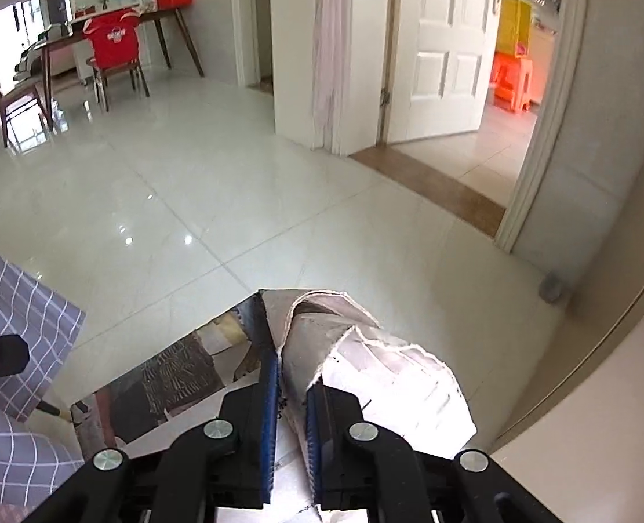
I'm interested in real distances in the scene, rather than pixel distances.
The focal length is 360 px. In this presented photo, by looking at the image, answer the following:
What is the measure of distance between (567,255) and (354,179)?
35.61 inches

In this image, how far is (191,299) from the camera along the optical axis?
0.977 metres

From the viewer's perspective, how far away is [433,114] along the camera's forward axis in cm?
177.1

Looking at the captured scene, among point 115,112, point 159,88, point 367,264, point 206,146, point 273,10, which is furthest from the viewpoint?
point 159,88

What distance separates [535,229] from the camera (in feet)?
3.523

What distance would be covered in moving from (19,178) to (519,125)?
11.285 feet

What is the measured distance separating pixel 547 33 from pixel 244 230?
2.907 m

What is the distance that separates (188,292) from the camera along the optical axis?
99.7cm

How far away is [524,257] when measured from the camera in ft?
3.806

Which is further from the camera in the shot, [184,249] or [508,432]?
[184,249]

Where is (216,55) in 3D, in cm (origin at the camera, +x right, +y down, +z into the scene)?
(-82.8, -171.0, 249.6)

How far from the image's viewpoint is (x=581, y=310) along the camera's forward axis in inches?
28.00

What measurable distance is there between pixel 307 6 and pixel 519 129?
180.6 centimetres

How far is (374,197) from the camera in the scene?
4.550ft

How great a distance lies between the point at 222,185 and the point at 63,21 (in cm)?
404.5

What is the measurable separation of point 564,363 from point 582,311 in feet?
0.747

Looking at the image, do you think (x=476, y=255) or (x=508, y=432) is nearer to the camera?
(x=508, y=432)

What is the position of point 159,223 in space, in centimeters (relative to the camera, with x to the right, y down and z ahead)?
(-59.8, -14.6, 122.3)

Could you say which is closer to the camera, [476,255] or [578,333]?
[578,333]

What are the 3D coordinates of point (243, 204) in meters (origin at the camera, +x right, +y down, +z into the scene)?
(-0.294, -0.218, 1.321)

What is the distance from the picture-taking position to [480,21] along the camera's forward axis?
1483 millimetres

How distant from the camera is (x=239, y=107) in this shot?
2.123 metres

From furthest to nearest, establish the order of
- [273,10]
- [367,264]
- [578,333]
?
[273,10], [367,264], [578,333]
